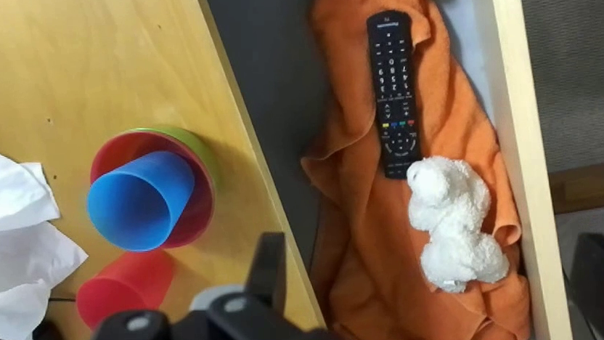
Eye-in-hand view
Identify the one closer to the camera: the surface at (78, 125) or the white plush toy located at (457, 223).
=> surface at (78, 125)
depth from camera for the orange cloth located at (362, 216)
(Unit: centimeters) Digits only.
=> 72.7
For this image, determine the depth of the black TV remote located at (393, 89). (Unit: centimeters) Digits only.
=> 66.2
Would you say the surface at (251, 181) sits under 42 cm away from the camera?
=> no
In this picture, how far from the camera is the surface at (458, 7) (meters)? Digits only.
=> 0.657
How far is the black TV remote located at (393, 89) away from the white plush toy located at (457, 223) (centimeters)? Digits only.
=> 18.2
